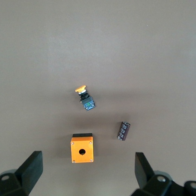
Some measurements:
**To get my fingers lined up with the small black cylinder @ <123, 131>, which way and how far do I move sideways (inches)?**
right 4 inches

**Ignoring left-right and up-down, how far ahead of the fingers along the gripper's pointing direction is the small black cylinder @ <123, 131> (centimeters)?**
38 centimeters

